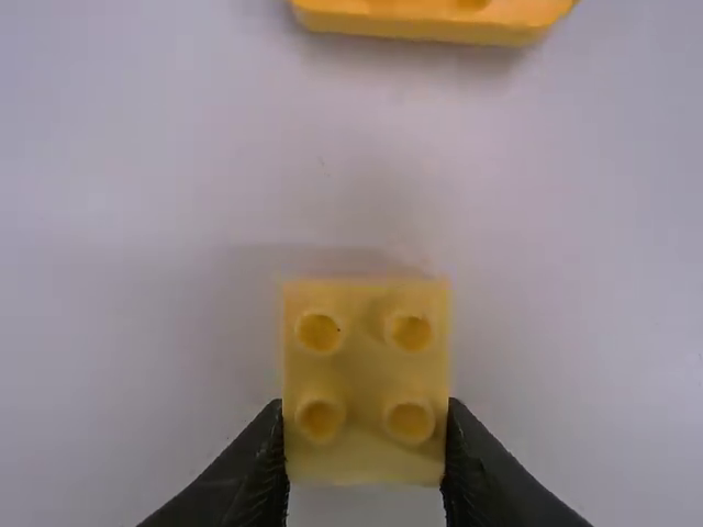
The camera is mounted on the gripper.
Q: Give the two-axis move, ignoring depth, that centers the gripper on the smaller yellow block at <365, 379>. [centimeters]
A: 0.0 centimeters to the right, 1.9 centimeters up
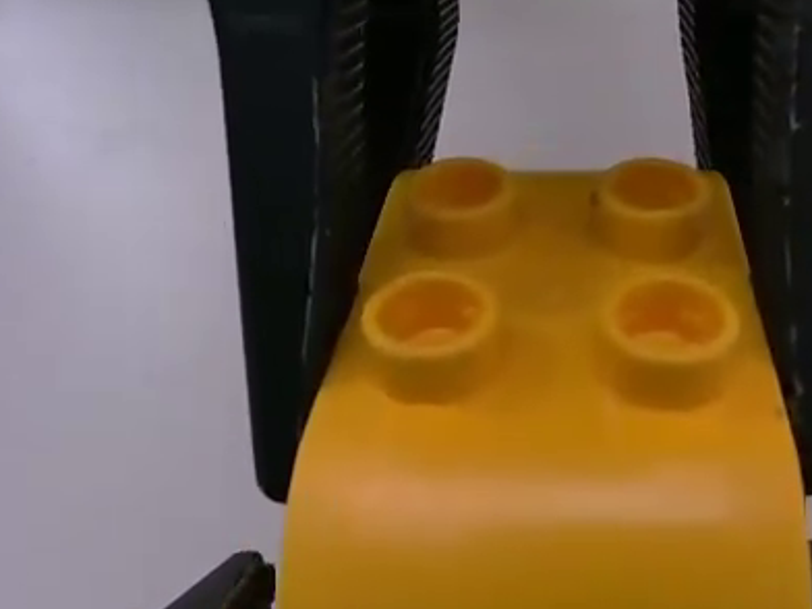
Q: Give the two-axis move, ignoring depth, that centers the gripper on the yellow blocks at <545, 498>.
(A) 0.1 centimeters to the right, 3.7 centimeters up
(B) 0.1 centimeters to the right, 3.7 centimeters down
A: A
